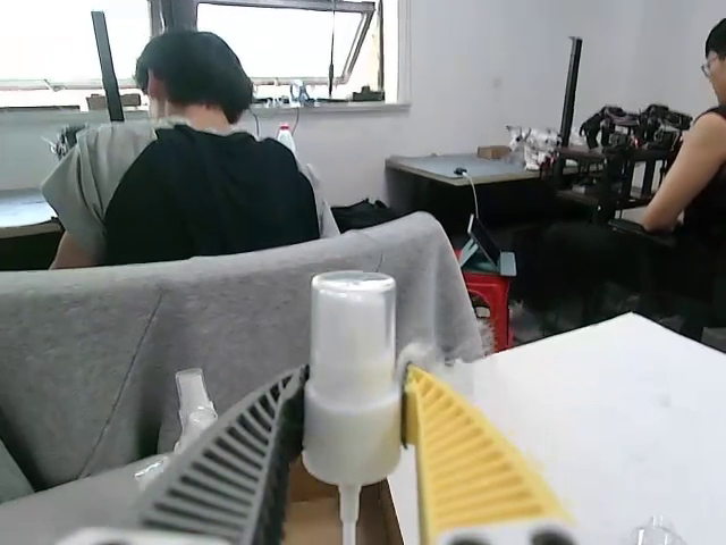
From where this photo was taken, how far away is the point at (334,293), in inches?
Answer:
About 4.4 inches
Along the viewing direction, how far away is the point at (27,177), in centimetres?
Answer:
About 230.7 centimetres
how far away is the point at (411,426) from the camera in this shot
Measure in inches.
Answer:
About 4.5 inches
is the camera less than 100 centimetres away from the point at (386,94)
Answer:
No
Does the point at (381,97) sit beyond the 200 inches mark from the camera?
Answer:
No
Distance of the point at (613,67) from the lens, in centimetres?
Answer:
About 304.0 centimetres
